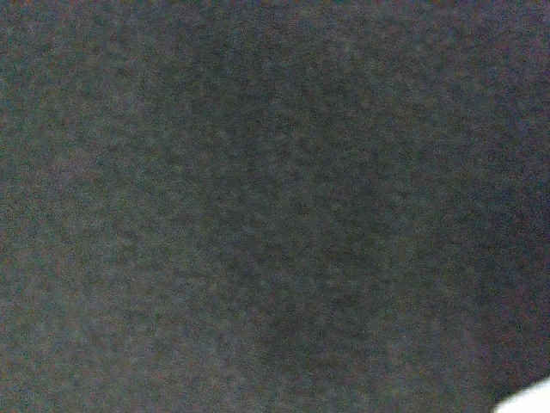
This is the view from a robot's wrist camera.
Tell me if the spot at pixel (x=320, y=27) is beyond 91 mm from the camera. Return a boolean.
false
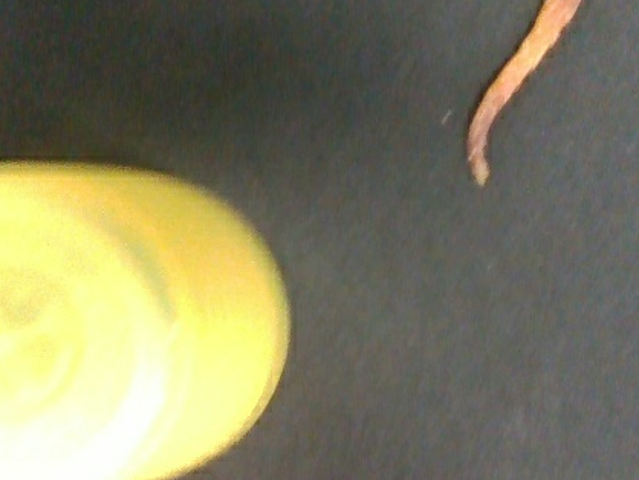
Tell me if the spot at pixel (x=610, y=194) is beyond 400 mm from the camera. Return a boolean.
false
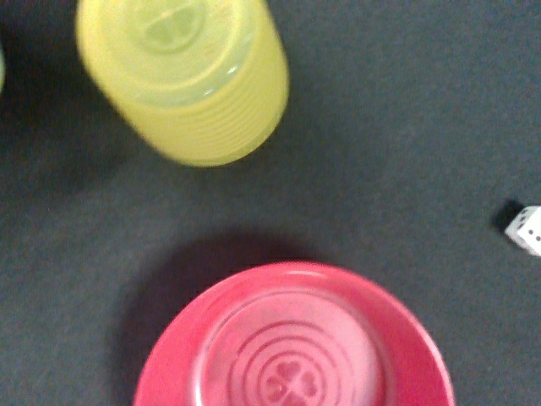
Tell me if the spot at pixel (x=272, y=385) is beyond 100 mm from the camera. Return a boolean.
true
